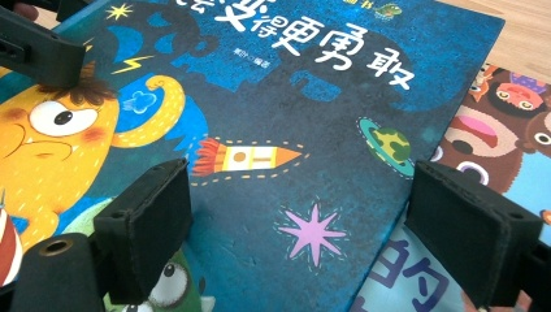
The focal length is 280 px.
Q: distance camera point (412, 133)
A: About 10.2 cm.
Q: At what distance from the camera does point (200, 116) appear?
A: About 11.5 cm.
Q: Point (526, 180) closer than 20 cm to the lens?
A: Yes.
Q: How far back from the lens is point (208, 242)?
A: About 8.7 cm.
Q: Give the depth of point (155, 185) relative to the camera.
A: About 7.2 cm.
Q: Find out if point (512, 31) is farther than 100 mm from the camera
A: Yes.
